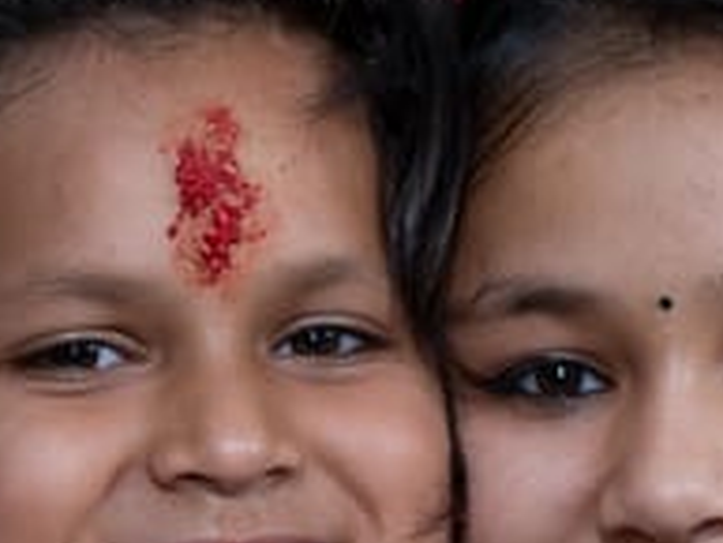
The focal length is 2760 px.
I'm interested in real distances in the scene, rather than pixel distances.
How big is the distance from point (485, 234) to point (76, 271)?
0.85 ft

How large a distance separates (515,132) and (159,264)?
0.26m

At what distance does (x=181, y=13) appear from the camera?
1640mm

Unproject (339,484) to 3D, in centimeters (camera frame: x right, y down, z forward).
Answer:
(-1, 12, 155)

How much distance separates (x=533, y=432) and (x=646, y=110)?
0.66ft

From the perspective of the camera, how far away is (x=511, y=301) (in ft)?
5.32

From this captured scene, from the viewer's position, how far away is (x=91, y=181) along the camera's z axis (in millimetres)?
1552

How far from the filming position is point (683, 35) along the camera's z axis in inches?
65.5

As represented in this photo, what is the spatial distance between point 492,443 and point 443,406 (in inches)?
1.4

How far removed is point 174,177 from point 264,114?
78mm

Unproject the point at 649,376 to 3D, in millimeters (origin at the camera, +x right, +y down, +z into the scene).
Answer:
(167, 61, 1595)

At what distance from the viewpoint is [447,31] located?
5.67ft

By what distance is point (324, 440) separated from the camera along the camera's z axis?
1543 millimetres

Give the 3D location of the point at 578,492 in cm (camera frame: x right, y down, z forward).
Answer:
(13, 13, 161)

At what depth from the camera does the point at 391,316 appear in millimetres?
1611

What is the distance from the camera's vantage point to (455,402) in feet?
5.46

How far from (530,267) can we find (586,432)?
0.34ft

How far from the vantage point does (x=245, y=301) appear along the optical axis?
1.54 m
